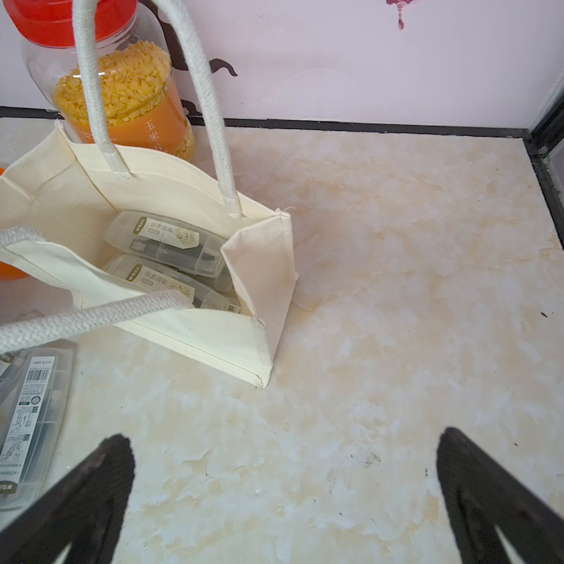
Question: The red-lidded jar at pixel (144, 110) gets reached by a sideways scan starting at the image centre if the scan goes which way, left or right?
Answer: left

Question: If this photo were printed mirror-reversed across a two-page spread, which page would the red-lidded jar at pixel (144, 110) be on, right or left?
Answer: right

Question: Suppose both were swapped for identical balls at the same spots. Which ball would appear larger, the red-lidded jar at pixel (144, 110) or the handle at pixel (90, 83)?
Answer: the handle

Question: If the handle at pixel (90, 83) were picked up and set down right beside the red-lidded jar at pixel (144, 110), would it have moved mostly toward the camera or away from the camera?
Answer: away from the camera

